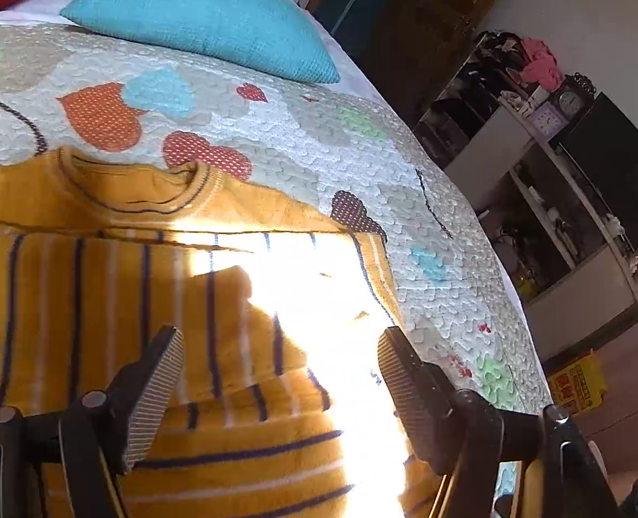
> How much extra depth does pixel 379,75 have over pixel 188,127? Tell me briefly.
Depth difference is 2273 millimetres.
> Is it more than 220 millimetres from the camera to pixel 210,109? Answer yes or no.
yes
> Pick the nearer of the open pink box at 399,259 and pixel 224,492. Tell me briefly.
This image doesn't seem to have an open pink box in it.
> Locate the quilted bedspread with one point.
338,160
